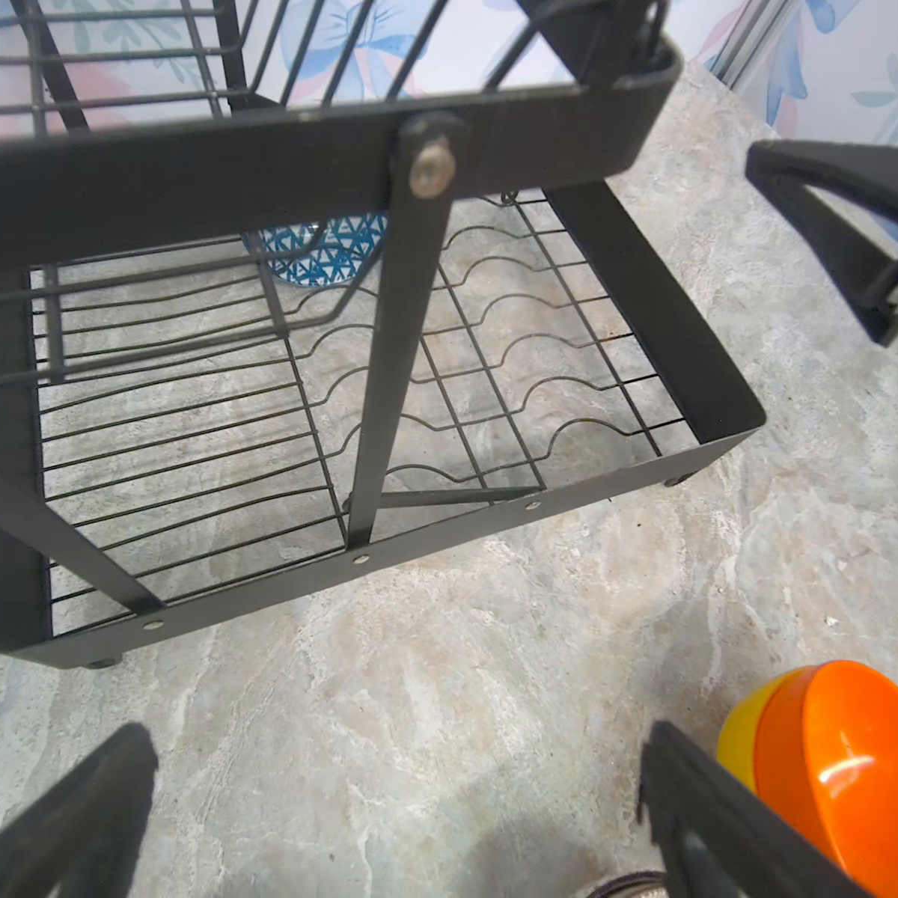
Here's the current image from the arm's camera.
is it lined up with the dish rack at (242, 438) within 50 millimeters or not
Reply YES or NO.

NO

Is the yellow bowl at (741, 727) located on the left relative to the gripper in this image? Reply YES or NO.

NO

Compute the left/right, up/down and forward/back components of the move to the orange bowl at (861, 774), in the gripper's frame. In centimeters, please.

23.4 centimeters right / 15.6 centimeters down / 9.4 centimeters forward

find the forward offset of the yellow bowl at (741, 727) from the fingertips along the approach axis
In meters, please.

Roughly 0.101 meters

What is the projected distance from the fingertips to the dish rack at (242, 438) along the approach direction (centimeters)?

Roughly 23.5 centimeters

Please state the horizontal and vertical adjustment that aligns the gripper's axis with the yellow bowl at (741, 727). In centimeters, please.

17.0 centimeters right / 13.1 centimeters down

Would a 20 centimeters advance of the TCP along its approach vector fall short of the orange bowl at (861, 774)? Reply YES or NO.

NO

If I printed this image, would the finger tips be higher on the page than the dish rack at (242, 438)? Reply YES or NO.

NO

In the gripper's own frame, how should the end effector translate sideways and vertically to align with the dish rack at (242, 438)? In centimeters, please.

9.6 centimeters left / 4.5 centimeters down

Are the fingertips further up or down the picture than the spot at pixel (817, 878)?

Up

